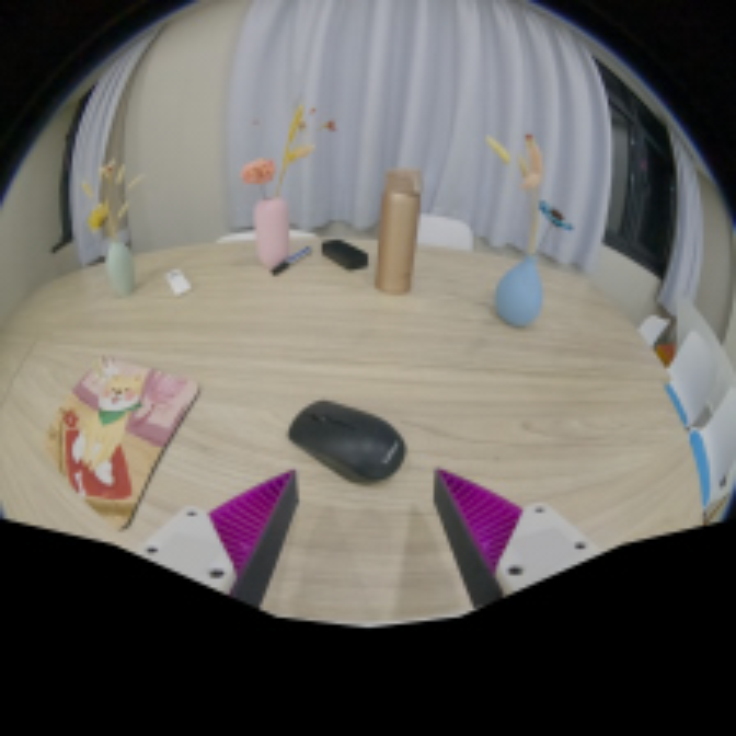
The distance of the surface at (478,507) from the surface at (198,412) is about 28 cm.
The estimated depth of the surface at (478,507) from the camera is 11 cm.
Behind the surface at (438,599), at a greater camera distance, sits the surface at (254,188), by 75 cm.
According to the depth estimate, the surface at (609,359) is 42 cm from the camera.
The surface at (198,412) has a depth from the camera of 27 cm.
